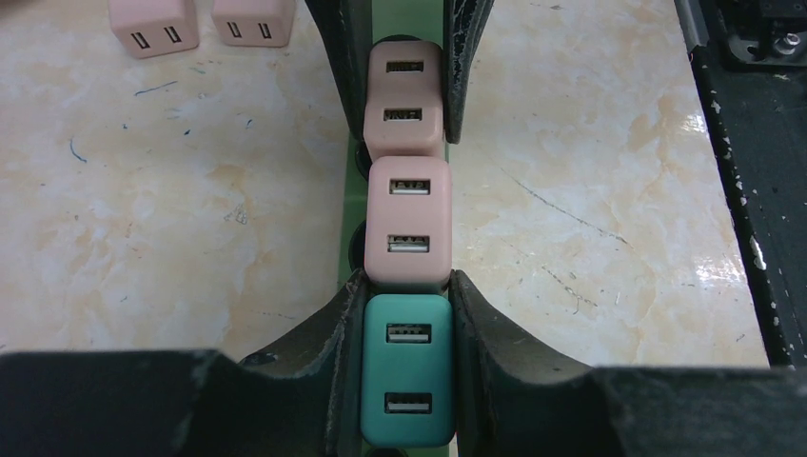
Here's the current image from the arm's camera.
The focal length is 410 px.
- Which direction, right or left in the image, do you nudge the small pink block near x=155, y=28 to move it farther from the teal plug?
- Left.
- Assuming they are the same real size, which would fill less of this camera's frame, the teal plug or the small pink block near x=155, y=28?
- The small pink block.
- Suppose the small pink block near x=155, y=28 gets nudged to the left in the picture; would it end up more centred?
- No.
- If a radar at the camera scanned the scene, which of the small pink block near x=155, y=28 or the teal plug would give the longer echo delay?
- The small pink block.
